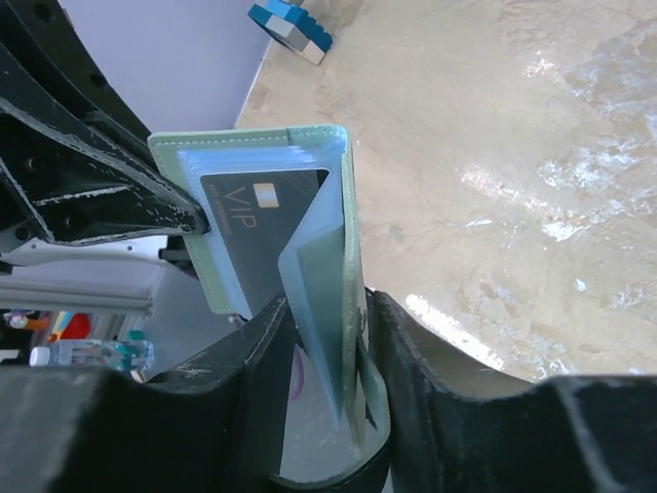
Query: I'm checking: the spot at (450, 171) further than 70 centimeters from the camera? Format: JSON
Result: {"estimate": false}
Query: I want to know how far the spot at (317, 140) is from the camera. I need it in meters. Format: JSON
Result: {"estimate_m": 0.145}
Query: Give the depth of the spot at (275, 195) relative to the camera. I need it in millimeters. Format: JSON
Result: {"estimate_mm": 159}
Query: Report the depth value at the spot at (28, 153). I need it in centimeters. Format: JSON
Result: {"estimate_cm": 17.3}
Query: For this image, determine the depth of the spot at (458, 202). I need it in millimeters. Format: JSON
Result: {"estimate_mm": 397}
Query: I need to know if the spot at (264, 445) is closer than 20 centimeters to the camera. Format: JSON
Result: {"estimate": true}
